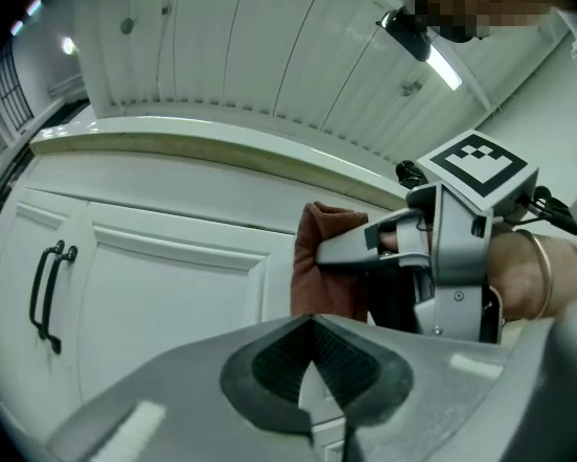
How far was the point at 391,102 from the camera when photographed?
1.42 m

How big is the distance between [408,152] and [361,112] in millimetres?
1071

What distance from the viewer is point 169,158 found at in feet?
0.65

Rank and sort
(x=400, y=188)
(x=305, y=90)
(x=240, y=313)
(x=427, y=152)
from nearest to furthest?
(x=240, y=313)
(x=400, y=188)
(x=305, y=90)
(x=427, y=152)

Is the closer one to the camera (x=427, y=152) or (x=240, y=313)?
(x=240, y=313)

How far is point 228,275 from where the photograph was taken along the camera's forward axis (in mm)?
161

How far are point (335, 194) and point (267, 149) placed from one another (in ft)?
0.43

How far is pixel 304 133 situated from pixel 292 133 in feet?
0.59

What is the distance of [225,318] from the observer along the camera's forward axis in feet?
0.46

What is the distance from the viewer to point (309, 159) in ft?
0.73

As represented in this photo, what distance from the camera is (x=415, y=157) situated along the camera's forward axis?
200.7cm

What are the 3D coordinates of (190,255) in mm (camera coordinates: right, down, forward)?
(-104, 25, 155)

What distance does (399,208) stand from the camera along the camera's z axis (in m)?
0.28

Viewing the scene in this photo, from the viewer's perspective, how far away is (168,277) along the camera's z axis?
0.464 feet

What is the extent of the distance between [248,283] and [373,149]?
2.75 m

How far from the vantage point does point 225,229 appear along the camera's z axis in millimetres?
177

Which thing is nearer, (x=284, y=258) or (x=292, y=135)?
(x=284, y=258)

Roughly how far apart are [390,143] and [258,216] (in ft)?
8.89

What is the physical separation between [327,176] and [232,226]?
15.9 centimetres

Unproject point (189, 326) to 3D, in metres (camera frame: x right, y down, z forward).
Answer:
(-0.098, 0.091, 0.127)

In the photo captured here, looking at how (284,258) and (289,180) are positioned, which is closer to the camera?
(284,258)

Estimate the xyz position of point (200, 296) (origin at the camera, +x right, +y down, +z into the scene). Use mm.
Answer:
(-90, 65, 143)

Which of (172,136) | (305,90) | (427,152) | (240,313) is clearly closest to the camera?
(240,313)
